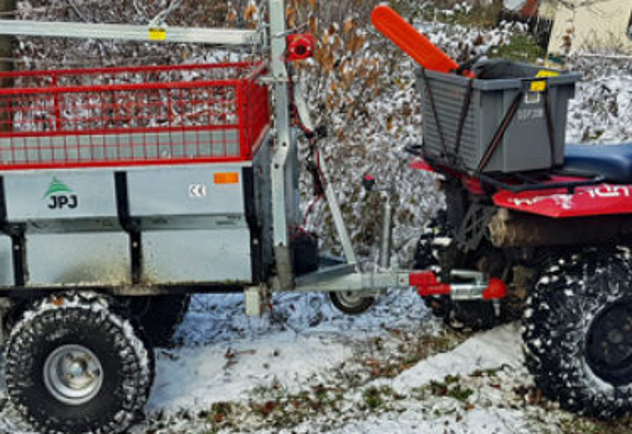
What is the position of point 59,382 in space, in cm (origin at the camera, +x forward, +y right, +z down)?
(391, -128, 83)

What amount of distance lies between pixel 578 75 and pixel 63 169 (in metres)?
2.55

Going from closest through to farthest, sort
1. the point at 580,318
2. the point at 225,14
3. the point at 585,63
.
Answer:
the point at 580,318
the point at 225,14
the point at 585,63

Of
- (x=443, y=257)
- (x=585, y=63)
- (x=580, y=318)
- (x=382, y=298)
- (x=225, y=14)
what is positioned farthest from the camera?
(x=585, y=63)

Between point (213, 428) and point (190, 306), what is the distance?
1740mm

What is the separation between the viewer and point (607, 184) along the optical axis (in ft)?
12.7

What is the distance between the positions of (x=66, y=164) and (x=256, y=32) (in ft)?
3.60

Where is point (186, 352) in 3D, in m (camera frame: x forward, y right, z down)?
(4.86, -0.81, 0.84)

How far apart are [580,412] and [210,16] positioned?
17.7ft

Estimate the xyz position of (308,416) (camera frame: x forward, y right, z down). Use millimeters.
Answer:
(4087, -40, 1034)

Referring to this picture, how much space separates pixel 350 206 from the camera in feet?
22.8

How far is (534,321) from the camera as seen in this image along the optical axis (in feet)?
12.6

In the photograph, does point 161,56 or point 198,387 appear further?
point 161,56

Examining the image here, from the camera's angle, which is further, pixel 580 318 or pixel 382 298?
pixel 382 298

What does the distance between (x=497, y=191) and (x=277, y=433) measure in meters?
1.64

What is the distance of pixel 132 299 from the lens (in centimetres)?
432

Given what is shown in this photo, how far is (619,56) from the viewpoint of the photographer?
14.4 metres

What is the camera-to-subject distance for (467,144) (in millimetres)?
3892

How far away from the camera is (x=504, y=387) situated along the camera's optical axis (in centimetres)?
431

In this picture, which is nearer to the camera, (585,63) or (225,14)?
(225,14)

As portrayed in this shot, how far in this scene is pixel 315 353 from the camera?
482 centimetres

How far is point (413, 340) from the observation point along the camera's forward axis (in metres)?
5.01

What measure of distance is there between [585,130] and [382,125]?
301 centimetres
